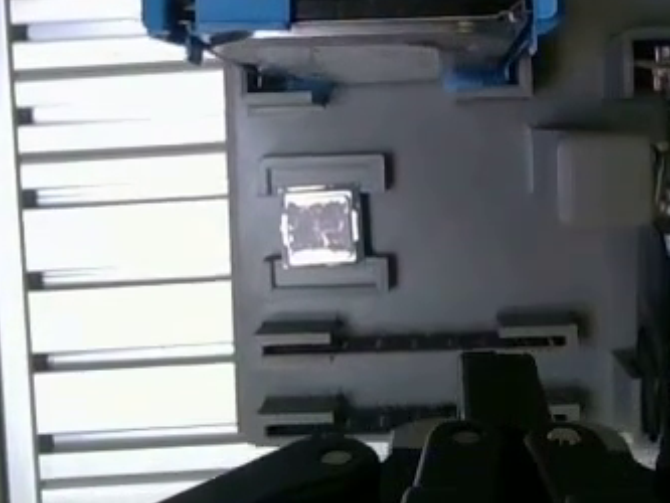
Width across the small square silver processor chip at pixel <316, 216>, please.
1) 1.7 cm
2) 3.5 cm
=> 2
